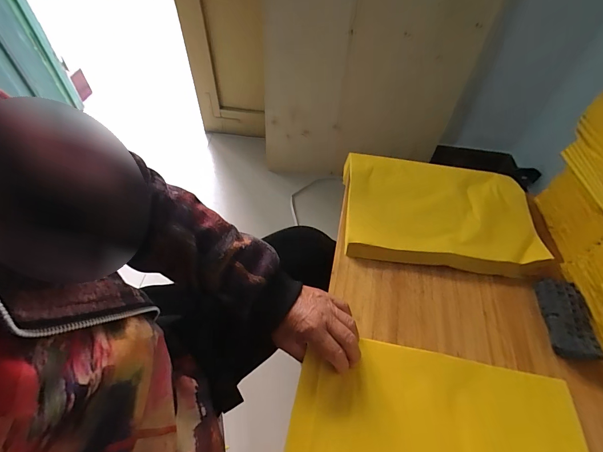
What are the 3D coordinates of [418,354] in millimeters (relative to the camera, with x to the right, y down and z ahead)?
(146, 161, 400)

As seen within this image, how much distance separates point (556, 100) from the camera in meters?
1.05

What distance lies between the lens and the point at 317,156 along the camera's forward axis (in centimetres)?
116.3

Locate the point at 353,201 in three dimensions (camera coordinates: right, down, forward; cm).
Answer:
(8.7, -4.2, 53.4)

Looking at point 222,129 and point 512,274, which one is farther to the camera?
point 222,129

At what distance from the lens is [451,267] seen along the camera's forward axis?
47.5cm

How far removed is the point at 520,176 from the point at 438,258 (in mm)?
789

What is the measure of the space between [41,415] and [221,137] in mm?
1256

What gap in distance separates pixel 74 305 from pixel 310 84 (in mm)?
974

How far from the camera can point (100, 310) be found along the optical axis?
21.0 cm

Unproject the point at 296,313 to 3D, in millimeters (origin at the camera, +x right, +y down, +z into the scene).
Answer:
(-6, 100, 364)

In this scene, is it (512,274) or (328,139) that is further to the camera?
(328,139)

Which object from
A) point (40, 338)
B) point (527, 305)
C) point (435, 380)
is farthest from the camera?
point (527, 305)

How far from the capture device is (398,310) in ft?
1.43

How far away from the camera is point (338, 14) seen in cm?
81.8

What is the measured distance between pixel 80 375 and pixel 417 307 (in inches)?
15.21

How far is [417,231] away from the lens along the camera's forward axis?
0.49 m

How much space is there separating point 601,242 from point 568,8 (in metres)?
0.84

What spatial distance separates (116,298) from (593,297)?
1.873 ft

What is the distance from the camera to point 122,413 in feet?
0.68

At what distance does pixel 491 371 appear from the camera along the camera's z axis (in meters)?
0.39

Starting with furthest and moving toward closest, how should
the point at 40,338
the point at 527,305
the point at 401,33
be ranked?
the point at 401,33
the point at 527,305
the point at 40,338

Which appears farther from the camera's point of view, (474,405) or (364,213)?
(364,213)
